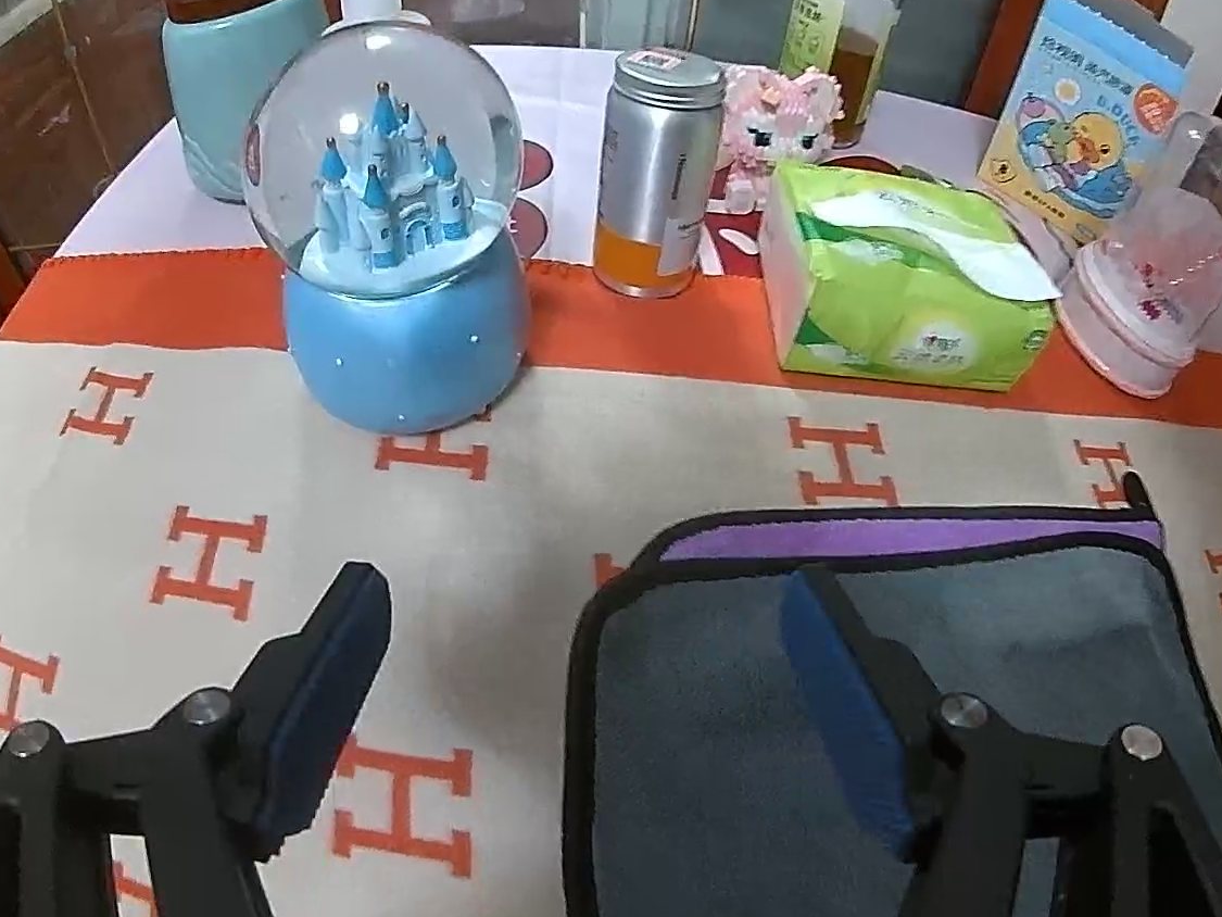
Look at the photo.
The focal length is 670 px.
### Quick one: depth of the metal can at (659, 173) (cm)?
27.8

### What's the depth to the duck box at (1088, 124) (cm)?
35.0

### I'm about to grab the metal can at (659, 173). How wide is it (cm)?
5.2

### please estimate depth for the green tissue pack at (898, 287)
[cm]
26.0

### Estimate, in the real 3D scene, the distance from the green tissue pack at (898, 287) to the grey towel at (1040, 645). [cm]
16.3

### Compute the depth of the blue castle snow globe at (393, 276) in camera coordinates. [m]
0.222

